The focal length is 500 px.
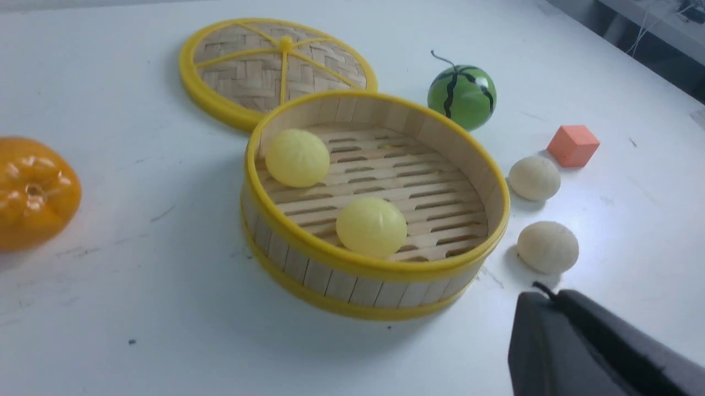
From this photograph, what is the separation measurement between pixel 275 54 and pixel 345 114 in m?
0.14

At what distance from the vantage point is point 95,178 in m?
0.42

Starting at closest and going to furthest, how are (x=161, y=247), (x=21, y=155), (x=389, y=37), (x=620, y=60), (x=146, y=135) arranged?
(x=21, y=155), (x=161, y=247), (x=146, y=135), (x=389, y=37), (x=620, y=60)

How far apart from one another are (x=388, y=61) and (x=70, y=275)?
0.48 m

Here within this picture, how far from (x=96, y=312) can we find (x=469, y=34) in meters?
0.68

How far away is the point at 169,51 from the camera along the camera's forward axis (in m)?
0.58

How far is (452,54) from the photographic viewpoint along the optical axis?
738 millimetres

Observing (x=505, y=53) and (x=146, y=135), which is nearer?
(x=146, y=135)

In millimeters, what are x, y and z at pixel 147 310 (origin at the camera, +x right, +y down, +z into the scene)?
(-144, 74, 346)

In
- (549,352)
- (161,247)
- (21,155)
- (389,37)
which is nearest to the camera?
(549,352)

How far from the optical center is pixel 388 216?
14.59 inches

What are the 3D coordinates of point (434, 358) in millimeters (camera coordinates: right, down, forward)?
(58, 114, 369)

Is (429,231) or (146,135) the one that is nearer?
(429,231)

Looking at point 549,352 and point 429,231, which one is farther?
point 429,231

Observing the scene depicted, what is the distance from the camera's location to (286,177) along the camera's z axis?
1.320 feet

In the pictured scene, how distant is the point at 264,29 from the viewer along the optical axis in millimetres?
612

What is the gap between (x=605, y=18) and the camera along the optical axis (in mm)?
1248

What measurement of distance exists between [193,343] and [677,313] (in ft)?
1.39

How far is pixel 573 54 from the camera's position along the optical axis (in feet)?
2.74

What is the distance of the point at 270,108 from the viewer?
51.1 centimetres

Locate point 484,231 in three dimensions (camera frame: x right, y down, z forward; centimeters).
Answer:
(10.9, 2.3, 42.4)

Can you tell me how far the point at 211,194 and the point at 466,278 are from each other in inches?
8.97

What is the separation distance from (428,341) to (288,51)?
363mm
